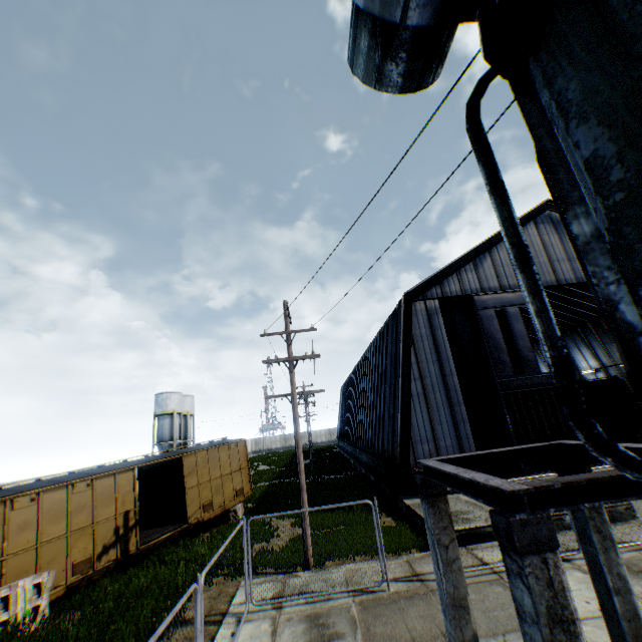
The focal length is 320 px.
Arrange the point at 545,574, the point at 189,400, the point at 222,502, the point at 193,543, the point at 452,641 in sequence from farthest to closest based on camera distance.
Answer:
the point at 189,400 → the point at 222,502 → the point at 193,543 → the point at 452,641 → the point at 545,574

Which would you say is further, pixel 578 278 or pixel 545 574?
pixel 578 278

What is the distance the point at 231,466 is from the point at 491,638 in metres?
15.4

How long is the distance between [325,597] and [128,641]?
471 cm

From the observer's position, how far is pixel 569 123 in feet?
5.10

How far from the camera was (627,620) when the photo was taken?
408 centimetres

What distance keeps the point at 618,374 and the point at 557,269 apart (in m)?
20.0

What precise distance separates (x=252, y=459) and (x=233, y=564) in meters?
51.2

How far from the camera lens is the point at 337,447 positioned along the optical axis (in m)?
58.2

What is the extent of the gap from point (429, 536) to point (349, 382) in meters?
44.4

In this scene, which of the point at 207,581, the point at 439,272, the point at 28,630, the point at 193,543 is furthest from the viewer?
the point at 439,272

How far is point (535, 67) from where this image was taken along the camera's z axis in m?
1.76

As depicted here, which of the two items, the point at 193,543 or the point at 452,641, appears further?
the point at 193,543

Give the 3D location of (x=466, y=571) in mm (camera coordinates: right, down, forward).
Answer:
(3961, 6792, 8711)

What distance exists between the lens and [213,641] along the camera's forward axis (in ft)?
25.0

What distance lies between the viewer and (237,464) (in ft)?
63.8

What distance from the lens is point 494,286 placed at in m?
20.7

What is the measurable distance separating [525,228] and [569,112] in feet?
81.6

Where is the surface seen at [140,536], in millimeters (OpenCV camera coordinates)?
(-8125, 9709, 14484)

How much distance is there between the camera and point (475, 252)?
2145 centimetres

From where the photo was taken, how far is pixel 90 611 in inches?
362

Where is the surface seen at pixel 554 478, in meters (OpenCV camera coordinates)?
(1.99, 1.35, 2.73)

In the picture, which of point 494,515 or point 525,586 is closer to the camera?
point 525,586
